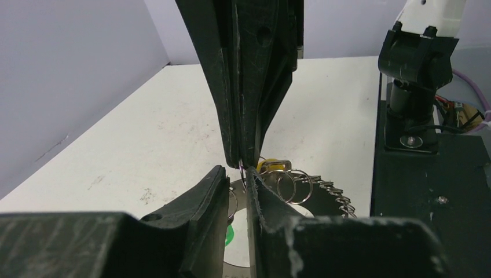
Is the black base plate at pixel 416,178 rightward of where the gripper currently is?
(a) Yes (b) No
(a) Yes
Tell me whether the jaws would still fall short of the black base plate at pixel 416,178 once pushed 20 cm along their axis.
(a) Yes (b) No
(b) No
